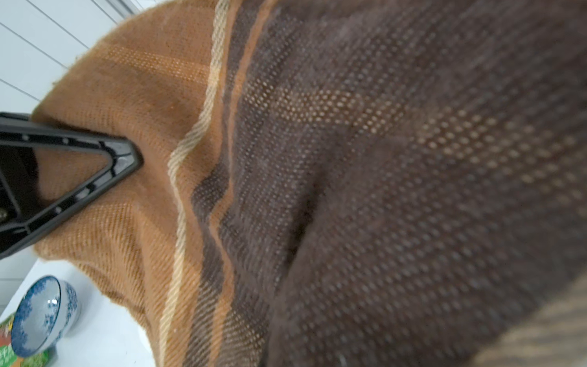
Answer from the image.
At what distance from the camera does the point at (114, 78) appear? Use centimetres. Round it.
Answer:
around 14 cm
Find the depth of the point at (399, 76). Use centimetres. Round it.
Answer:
around 6 cm
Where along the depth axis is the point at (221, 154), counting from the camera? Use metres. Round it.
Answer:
around 0.12 m
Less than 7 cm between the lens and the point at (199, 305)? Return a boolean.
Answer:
false
